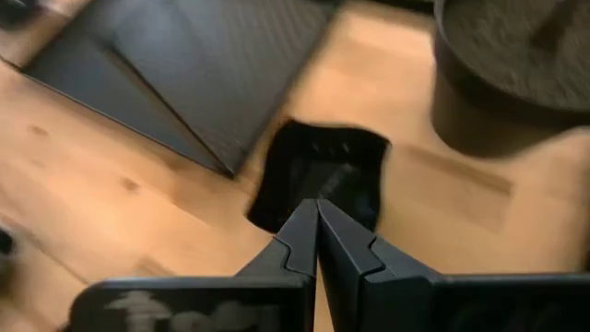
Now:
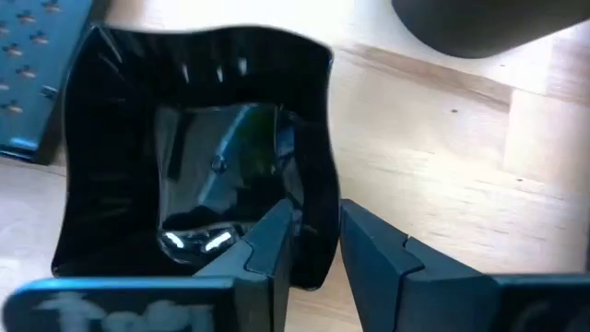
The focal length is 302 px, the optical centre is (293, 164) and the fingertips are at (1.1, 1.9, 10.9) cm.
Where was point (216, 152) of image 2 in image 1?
[322, 188]
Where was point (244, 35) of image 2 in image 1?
[346, 131]
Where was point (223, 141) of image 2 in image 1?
[326, 183]
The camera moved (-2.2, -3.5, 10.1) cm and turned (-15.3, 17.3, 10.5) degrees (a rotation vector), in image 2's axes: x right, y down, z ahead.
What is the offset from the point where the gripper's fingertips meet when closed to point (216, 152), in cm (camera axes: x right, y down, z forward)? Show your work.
Same point in image 1: (322, 188)
Lens distortion: small
Corrected for the turn = (322, 188) rotated by (15.3, -17.3, -10.5) degrees = (226, 109)
Parallax in y = 109 - 152 = -43 px
Pixels from centre = 109 - 164 = -55 px
Depth = (focal length × move down - pixels from centre × move ahead) / parallax = (302 × (-3.5) - (-55) × 10.1) / (-43) = (-1057 - (-555.5)) / (-43) = -501.5 / (-43) = 11.7 cm
Right of the camera = (x - centre x) × depth / focal length = (216 - 293) × 11.7 / 302 = -3.0 cm
Down from the camera = (y - centre y) × depth / focal length = (152 - 164) × 11.7 / 302 = -0.5 cm
From the fingertips = (right, down, depth) - fingertips = (-3.0, -0.5, 11.7) - (1.1, 1.9, 10.9) = (-4.1, -2.4, 0.8) cm
Between the fingers? no
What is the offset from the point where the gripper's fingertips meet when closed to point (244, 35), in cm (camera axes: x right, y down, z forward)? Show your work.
Same point in image 1: (346, 131)
Lens distortion: small
Corrected for the turn = (346, 131) rotated by (15.3, -17.3, -10.5) degrees = (239, 44)
Parallax in y = 44 - 35 = 9 px, too small to triangulate
Depth ≈ 11.7 cm
Right of the camera = (x - centre x) × depth / focal length = (244 - 293) × 11.7 / 302 = -1.9 cm
Down from the camera = (y - centre y) × depth / focal length = (35 - 164) × 11.7 / 302 = -5.0 cm
From the fingertips = (right, down, depth) - fingertips = (-1.9, -5.0, 11.7) - (1.1, 1.9, 10.9) = (-3.0, -6.9, 0.8) cm
Between the fingers? no
